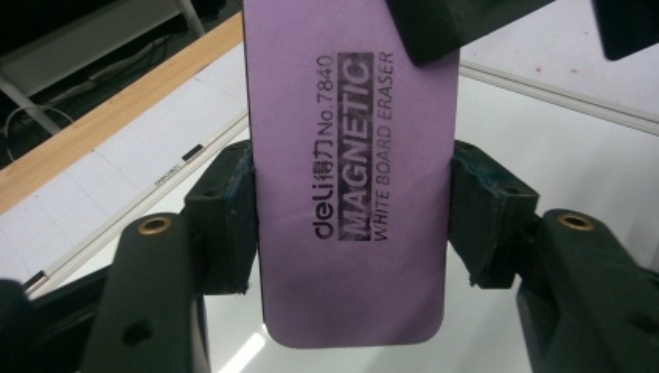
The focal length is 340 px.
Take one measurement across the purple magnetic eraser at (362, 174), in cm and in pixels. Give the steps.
Real size ≈ 5.1 cm
Edge pixels: (257, 174), (448, 174)
Size in pixels = 448 − 257 = 191 px
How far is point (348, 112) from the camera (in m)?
0.074
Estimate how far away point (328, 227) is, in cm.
9.2
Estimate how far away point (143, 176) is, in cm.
27.5
